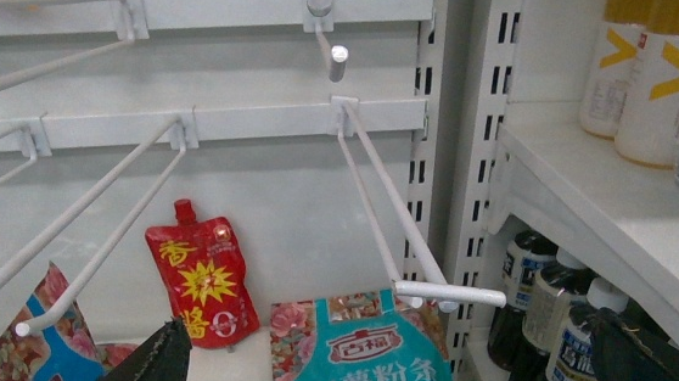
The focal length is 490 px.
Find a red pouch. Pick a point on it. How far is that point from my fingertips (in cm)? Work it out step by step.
Where the fingertips would meet: pixel (386, 341), depth ≈ 10.0 cm
Red pouch: pixel (198, 256), depth ≈ 53.0 cm
Forward = object depth - fingertip depth = 53.0 - 10.0 = 43.0 cm
Right of the fingertips ≈ -16.6 cm
Down from the fingertips ≈ 0.4 cm
Distance = √(forward² + right² + down²) = √(43.0² + (-16.6)² + 0.4²) = 46.1 cm
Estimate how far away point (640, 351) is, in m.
0.085
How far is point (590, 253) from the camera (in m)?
0.351
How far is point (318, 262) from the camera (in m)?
0.569
